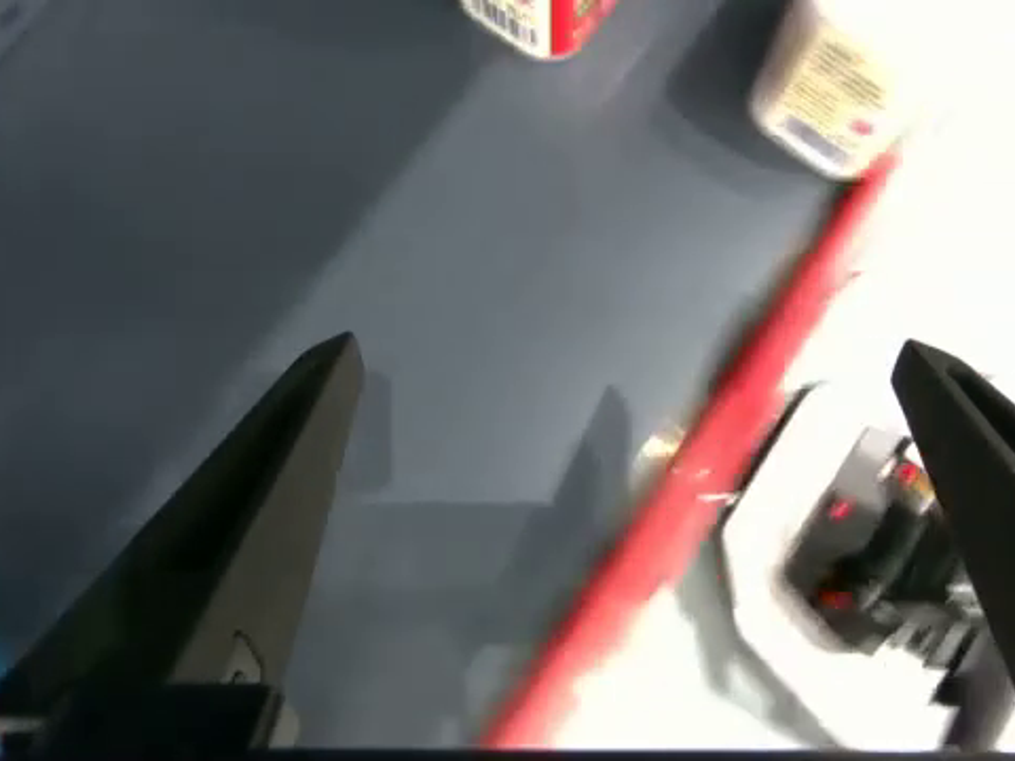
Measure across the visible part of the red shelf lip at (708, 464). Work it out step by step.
Real size ≈ 2.3 cm
Opposite edges: (682, 447), (735, 482)
Size in the image = √((735 - 682)² + (482 - 447)²) = 64 px
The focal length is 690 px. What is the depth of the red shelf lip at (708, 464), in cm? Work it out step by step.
Depth = focal length · real size / size in the image = 690 · 2.3 / 64 = 24.8 cm
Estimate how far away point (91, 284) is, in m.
0.258
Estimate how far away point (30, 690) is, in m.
0.061
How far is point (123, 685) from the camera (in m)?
0.061
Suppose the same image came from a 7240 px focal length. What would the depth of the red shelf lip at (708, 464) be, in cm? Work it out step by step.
Depth = focal length · real size / size in the image = 7240 · 2.3 / 64 = 260.2 cm
